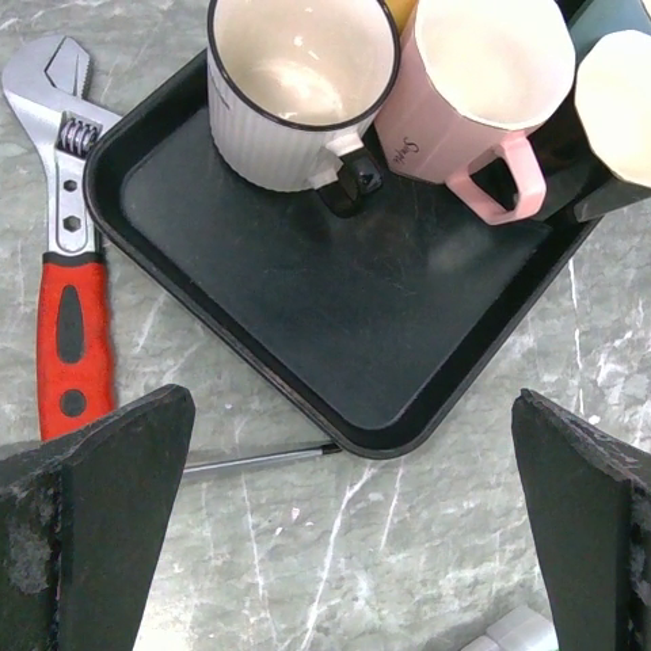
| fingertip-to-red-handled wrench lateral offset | 16.2 cm left |
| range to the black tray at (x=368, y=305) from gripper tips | 21.1 cm |
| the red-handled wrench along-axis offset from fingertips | 20.1 cm |
